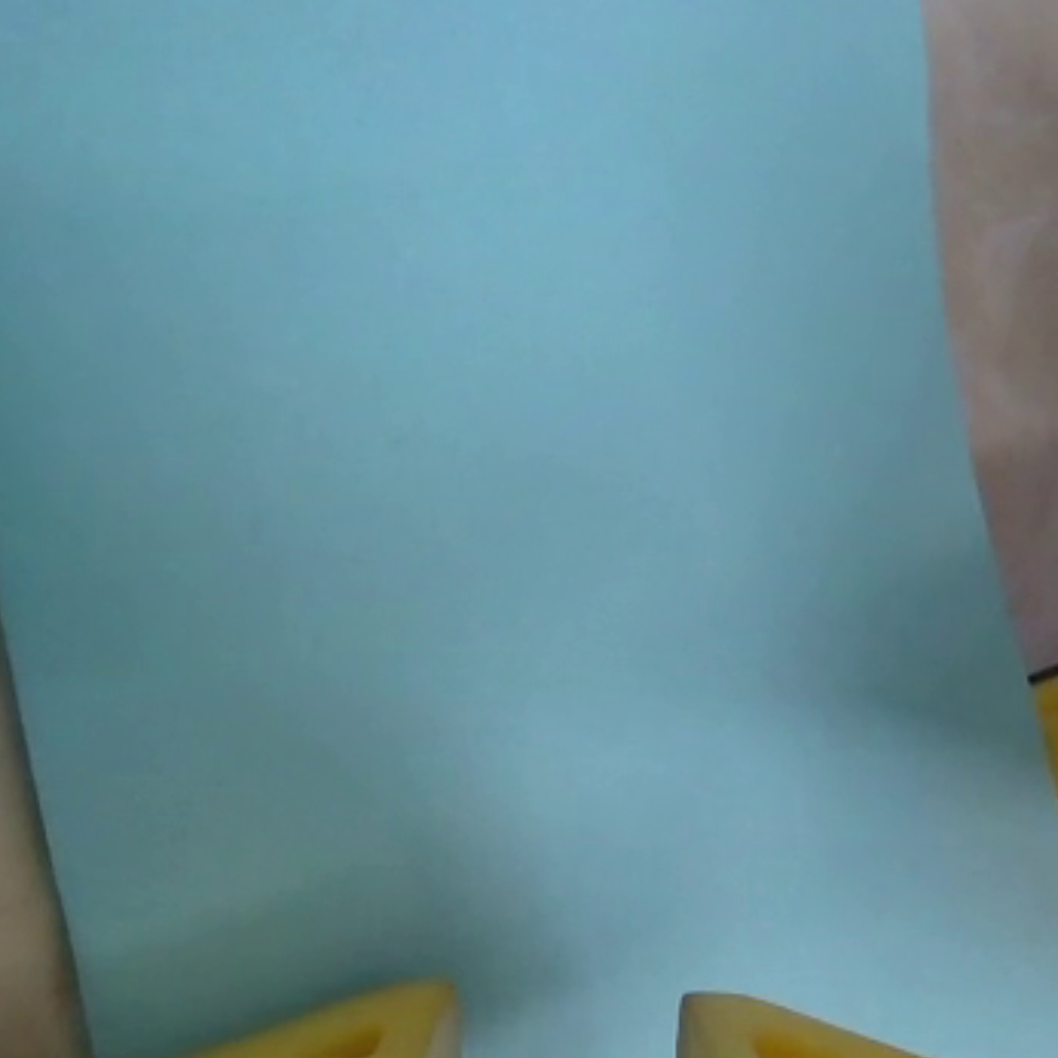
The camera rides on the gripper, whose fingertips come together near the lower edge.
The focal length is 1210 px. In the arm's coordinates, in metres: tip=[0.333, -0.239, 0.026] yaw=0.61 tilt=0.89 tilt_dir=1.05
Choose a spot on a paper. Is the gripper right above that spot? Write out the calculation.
Paper: at (432, 249)
Going straight down, the gripper lands at: (486, 1015)
Error right in the picture ~ -0.006 m
Error up in the picture ~ 0.061 m
Picture right, in the arm's axes = (cos(yaw), sin(yaw)) = (cos(0.61), sin(0.61)) = (0.820, 0.573)
Picture up, in the arm's axes = (-sin(yaw), cos(yaw)) = (-0.573, 0.820)
Move = error right * picture right + error up * picture up = -0.006 * (0.820, 0.573) + 0.061 * (-0.573, 0.820) = (-0.040, 0.047) m
Goal = tip + move = (0.333, -0.239) + (-0.040, 0.047) = (0.293, -0.192) m
Length of the move = sqrt((-0.040)**2 + 0.047**2) = 0.062 m
Lined up (within 0.02 m)? 0.062 >= 0.02, so no
